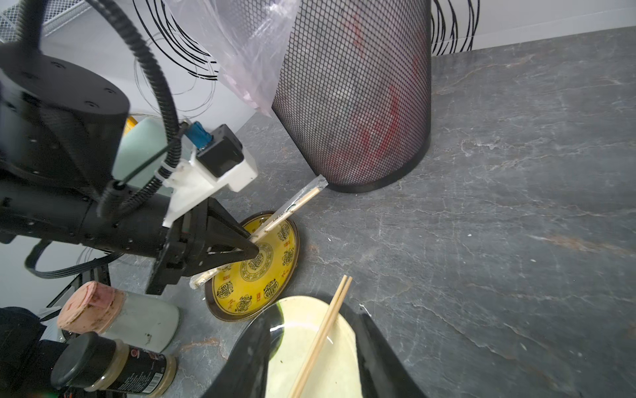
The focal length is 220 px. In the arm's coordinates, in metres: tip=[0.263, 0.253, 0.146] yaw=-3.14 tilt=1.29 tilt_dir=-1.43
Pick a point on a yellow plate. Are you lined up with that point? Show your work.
Yellow plate: pixel (250, 282)
Spot straight below the gripper: (383, 380)
Offset right in the picture ≈ -0.151 m
Offset up in the picture ≈ 0.104 m
Picture right, in the arm's axes = (cos(yaw), sin(yaw)) = (cos(-3.14), sin(-3.14)) = (-1.000, -0.002)
Picture up, in the arm's axes = (-sin(yaw), cos(yaw)) = (0.002, -1.000)
Move = offset right × picture right + offset up × picture up = -0.151 × (-1.000, -0.002) + 0.104 × (0.002, -1.000) = (0.151, -0.104) m
Target = tip + move = (0.263, 0.253) + (0.151, -0.104) = (0.414, 0.149) m
Distance to move = √(0.151² + (-0.104)²) = 0.183 m
Lined up (within 0.02 m)? 0.183 ≥ 0.02, so no
